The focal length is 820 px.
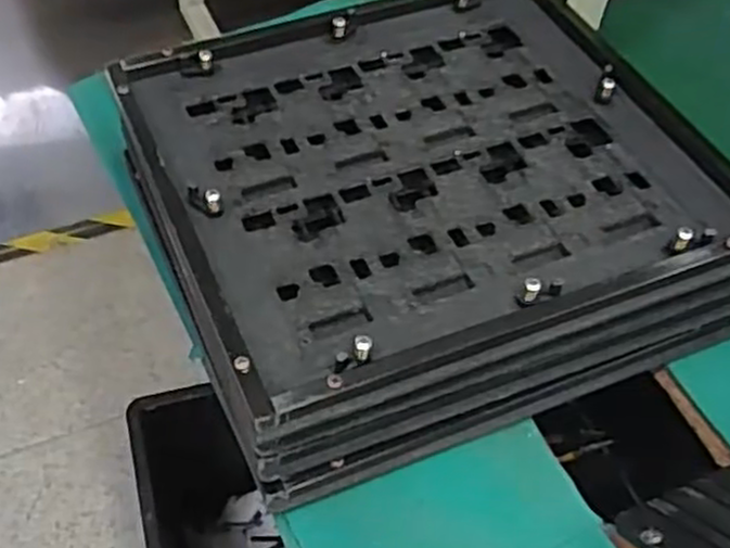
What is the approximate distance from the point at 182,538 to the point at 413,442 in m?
0.67

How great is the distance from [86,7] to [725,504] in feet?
6.18

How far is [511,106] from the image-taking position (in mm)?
506

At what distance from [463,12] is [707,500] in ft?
1.11

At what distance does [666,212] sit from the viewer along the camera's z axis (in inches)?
17.88

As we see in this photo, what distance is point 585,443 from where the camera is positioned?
0.73 metres

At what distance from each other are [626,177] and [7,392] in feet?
3.44

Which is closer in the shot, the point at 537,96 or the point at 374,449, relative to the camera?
the point at 374,449

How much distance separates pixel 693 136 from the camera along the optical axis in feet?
1.58

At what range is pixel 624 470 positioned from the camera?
70.1 cm

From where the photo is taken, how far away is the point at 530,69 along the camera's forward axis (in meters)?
0.53

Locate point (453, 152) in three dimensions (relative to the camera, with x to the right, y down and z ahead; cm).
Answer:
(5.0, -6.8, 47.8)

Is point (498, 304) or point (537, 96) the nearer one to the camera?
point (498, 304)

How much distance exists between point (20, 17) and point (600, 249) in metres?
1.70

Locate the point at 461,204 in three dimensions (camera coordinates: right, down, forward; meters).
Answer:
(0.051, -0.036, 0.452)

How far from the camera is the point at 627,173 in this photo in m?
0.47

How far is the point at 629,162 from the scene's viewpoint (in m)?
0.48

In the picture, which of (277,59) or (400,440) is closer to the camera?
(400,440)

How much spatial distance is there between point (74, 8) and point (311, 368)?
70.79 inches

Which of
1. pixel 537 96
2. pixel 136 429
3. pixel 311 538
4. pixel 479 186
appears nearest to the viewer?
pixel 311 538

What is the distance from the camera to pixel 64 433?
117.6cm

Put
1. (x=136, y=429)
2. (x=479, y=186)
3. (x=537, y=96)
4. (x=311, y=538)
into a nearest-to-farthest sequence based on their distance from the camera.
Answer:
1. (x=311, y=538)
2. (x=479, y=186)
3. (x=537, y=96)
4. (x=136, y=429)

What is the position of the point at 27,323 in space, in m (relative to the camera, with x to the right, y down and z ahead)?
(-0.554, 0.083, 1.304)
